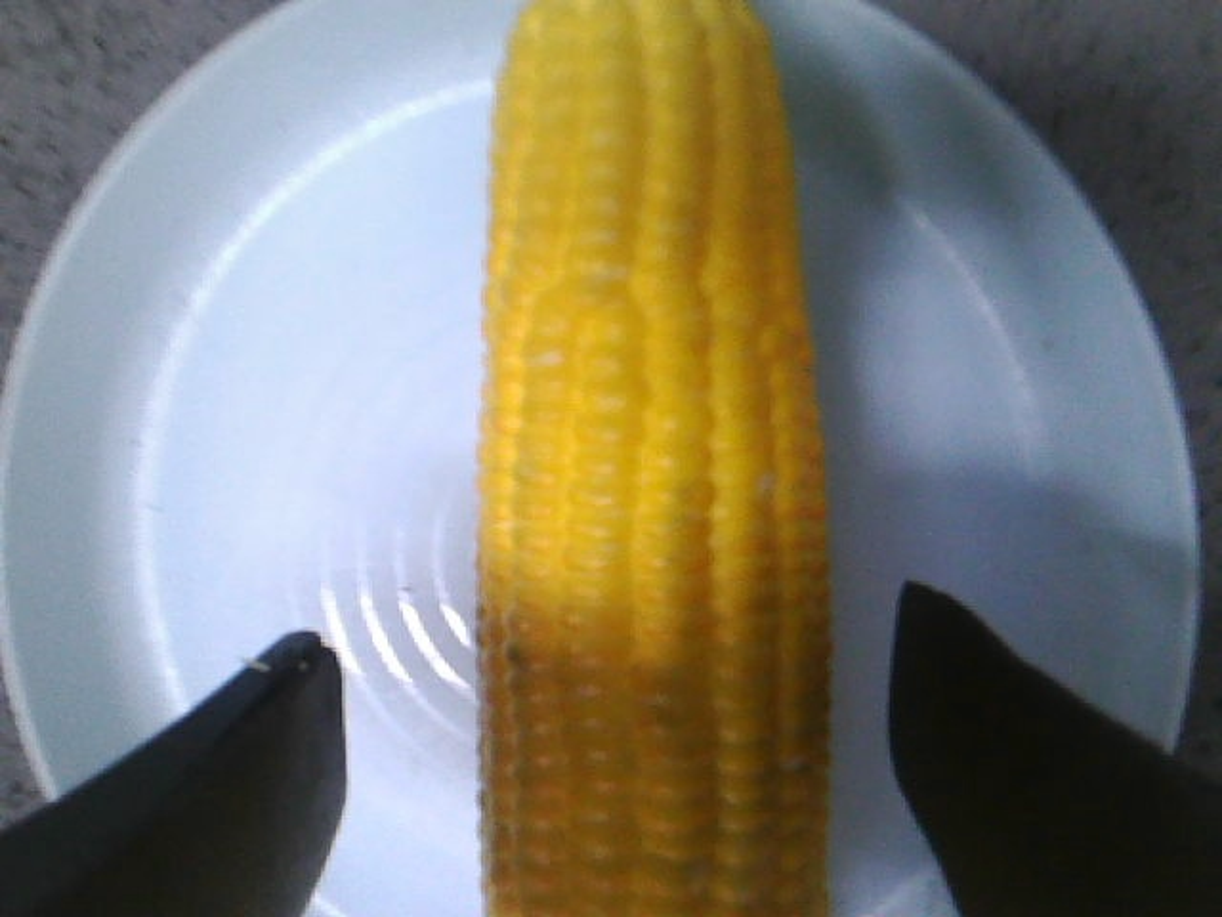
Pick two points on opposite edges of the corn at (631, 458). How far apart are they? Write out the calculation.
True span ~ 4.2 cm
Edges: (480, 458), (821, 458)
Span in pixels = 821 - 480 = 341 px
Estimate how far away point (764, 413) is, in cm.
10.8
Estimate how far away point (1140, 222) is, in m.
0.15
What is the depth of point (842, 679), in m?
0.15
